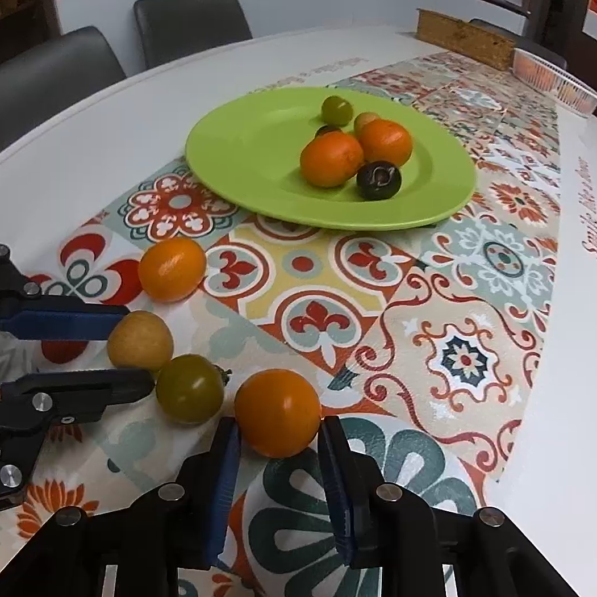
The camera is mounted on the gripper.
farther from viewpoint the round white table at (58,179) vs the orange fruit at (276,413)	round white table
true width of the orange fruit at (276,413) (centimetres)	2.9
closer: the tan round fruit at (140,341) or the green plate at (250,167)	tan round fruit
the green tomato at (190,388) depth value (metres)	0.128
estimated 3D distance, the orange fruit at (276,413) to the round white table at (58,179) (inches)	11.7
